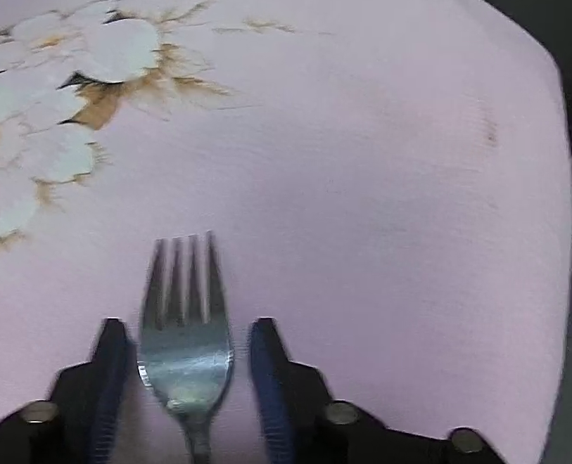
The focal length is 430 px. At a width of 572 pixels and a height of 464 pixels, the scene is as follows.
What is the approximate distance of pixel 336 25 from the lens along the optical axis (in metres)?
0.234

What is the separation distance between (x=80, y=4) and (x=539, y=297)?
284 mm

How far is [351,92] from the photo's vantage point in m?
0.205

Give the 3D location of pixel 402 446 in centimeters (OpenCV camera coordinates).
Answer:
(2.6, 4.4, 8.1)

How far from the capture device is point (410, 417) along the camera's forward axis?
0.129m

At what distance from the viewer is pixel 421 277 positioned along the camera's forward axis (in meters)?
0.157

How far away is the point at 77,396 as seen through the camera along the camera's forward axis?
82mm

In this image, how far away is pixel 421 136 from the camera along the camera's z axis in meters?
0.197

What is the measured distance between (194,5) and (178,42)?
37mm

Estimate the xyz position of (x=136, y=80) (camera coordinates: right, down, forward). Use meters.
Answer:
(-0.067, -0.071, 0.184)

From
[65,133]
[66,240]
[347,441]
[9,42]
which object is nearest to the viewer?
[347,441]

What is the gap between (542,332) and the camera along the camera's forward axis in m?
0.157

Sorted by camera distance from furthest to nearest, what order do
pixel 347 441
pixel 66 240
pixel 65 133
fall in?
pixel 65 133, pixel 66 240, pixel 347 441

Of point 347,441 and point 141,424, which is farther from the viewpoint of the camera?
point 141,424

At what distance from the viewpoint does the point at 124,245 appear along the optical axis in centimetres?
14.3

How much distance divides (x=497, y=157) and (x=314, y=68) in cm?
10.4

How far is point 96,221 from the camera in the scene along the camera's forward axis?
14.6cm

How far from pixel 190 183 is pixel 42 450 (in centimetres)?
11.4

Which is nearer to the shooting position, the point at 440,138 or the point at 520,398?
the point at 520,398

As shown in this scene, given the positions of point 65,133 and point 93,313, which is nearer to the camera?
point 93,313

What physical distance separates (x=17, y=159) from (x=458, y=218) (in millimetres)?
185

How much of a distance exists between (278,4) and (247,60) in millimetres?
61

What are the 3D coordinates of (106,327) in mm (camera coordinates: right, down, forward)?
(-49, 27, 110)
